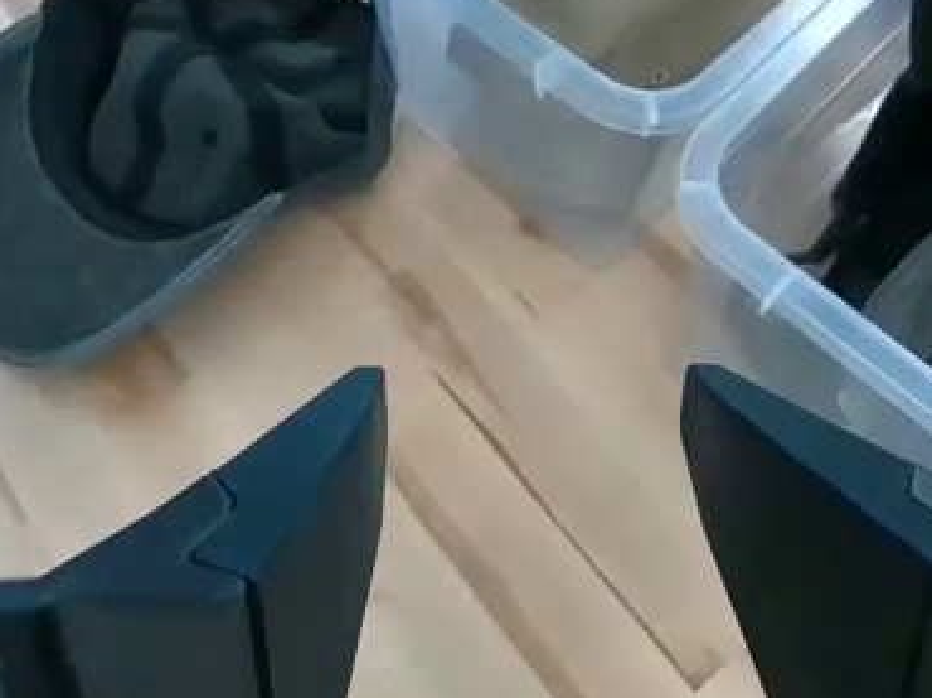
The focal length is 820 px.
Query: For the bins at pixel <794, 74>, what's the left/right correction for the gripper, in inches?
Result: Right 3.7 inches.
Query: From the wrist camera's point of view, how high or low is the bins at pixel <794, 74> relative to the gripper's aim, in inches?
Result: Up 0.9 inches.
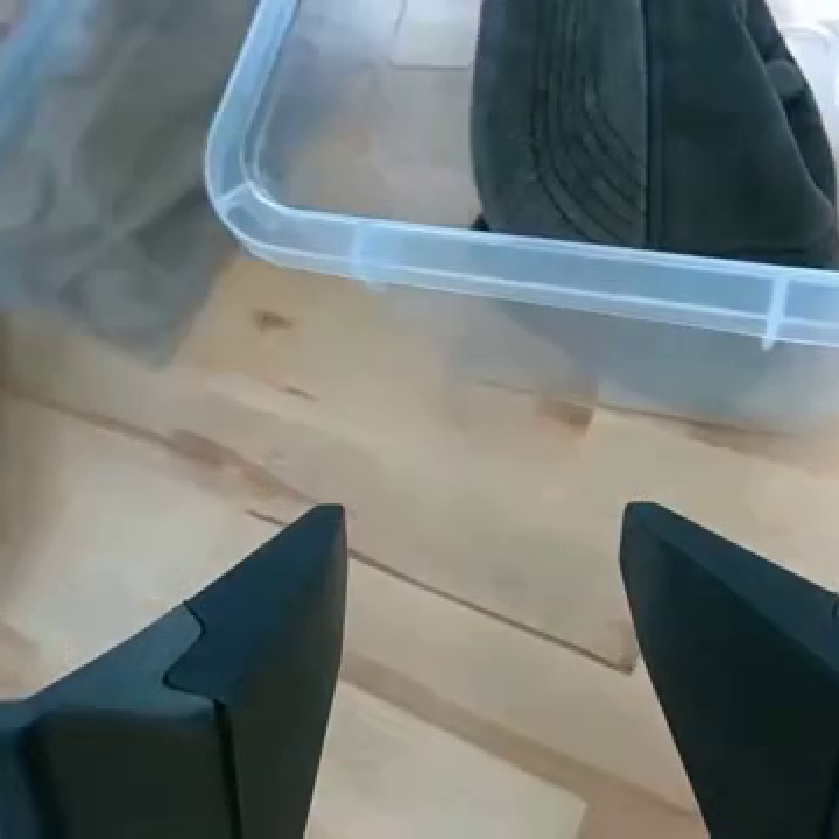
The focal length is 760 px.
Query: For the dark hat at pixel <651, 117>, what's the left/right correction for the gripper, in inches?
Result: Right 2.0 inches.
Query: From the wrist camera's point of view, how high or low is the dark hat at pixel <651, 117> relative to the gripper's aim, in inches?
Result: Up 2.4 inches.
